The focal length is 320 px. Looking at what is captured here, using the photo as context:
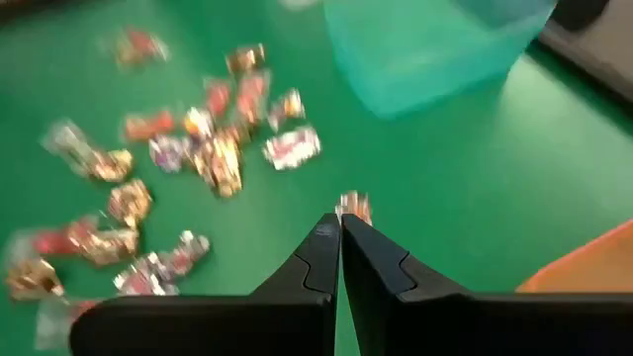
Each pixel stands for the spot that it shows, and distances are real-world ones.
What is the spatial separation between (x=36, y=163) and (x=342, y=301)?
1.117 ft

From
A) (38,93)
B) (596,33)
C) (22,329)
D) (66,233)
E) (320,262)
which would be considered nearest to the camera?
(320,262)

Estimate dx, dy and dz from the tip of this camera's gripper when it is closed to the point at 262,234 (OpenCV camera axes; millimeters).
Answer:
(-54, 29, 159)

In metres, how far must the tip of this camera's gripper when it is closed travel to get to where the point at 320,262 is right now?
0.039

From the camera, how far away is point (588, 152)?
10.95 inches

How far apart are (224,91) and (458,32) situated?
27.7 centimetres

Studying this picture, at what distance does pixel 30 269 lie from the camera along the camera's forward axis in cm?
25.5

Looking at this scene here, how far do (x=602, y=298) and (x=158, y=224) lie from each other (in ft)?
0.983

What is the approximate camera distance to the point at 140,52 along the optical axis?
1.334ft

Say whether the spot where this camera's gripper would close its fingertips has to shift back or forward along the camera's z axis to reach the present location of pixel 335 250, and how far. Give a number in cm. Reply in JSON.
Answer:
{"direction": "back", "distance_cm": 3.2}

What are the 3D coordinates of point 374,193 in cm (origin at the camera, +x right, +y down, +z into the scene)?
(5.1, 1.4, 27.9)

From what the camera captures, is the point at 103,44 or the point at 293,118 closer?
the point at 293,118

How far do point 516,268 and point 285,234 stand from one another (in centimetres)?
17.7

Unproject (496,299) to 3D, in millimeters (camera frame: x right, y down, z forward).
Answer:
(21, 14, 37)

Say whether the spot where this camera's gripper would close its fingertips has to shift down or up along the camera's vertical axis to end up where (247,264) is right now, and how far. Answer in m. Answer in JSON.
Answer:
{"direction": "down", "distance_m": 0.051}

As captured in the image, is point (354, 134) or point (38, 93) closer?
point (354, 134)

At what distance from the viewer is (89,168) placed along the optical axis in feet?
1.004

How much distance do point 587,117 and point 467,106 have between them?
0.107 metres

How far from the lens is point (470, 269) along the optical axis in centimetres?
23.8

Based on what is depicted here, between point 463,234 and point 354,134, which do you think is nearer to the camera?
point 463,234

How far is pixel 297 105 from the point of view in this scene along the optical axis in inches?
13.06

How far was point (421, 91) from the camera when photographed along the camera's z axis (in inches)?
11.89

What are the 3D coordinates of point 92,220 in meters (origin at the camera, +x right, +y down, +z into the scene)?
(-0.200, 0.038, 0.287)

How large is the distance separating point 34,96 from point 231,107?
0.258 m

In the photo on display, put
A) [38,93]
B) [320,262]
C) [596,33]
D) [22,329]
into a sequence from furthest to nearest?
1. [38,93]
2. [596,33]
3. [22,329]
4. [320,262]

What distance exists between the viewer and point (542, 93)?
0.317 meters

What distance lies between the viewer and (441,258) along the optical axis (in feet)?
0.802
